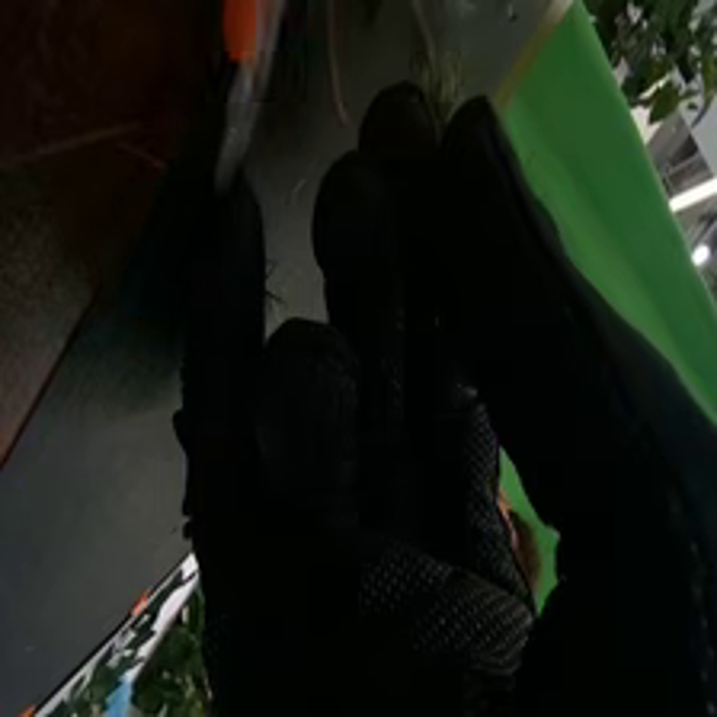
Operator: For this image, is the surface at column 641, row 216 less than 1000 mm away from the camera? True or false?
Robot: False.
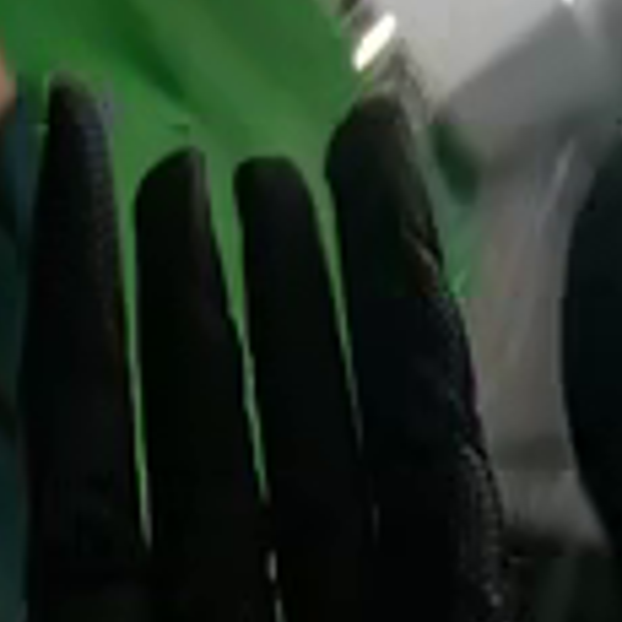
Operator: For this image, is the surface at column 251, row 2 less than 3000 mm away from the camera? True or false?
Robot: True.
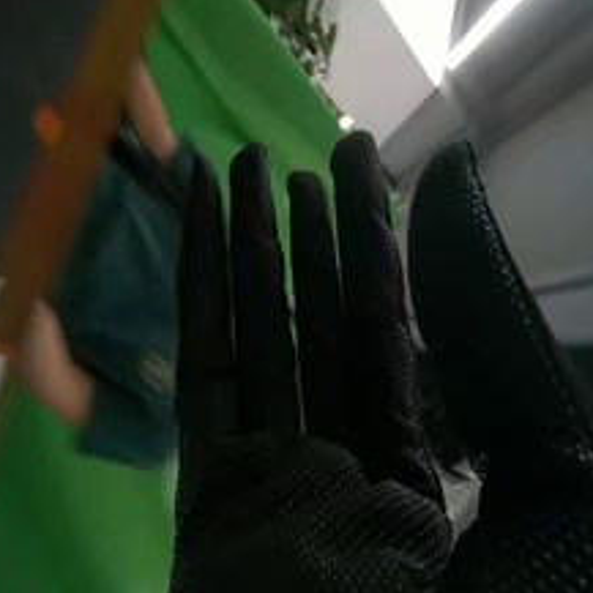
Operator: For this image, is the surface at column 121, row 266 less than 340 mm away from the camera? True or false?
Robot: False.
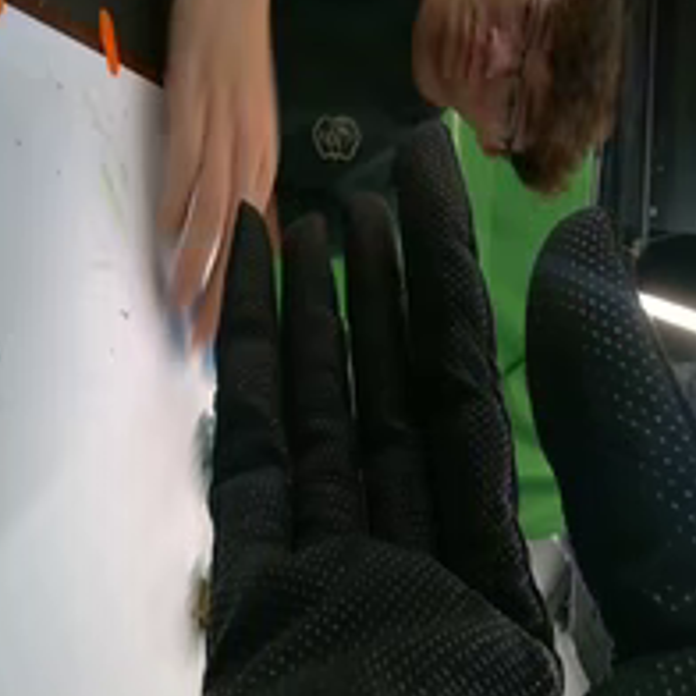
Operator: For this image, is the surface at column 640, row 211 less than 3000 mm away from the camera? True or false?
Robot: True.
